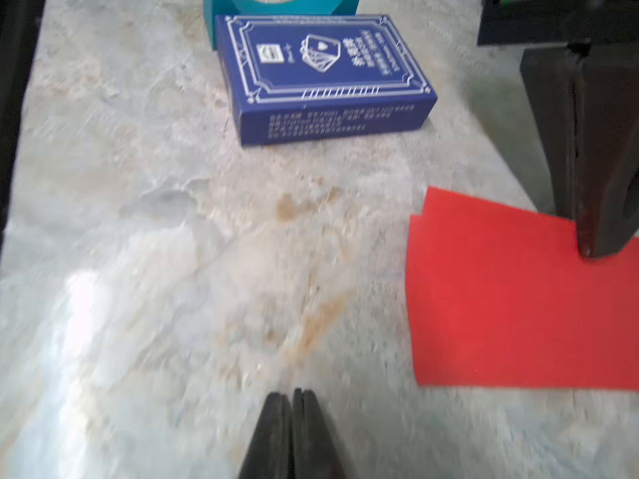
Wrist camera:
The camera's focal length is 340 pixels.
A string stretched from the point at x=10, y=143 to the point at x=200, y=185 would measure eight centimetres.
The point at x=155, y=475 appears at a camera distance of nine centimetres.
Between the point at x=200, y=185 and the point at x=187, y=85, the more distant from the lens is the point at x=187, y=85.
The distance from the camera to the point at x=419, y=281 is thirteen centimetres.
